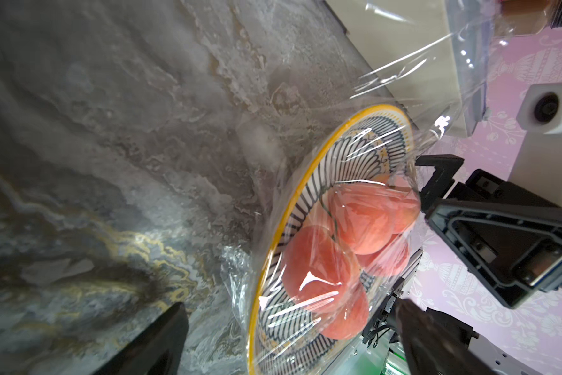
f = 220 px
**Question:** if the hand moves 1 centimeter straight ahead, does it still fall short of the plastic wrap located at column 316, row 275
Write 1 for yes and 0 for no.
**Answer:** 1

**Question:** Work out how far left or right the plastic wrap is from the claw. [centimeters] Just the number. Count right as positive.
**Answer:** 1.2

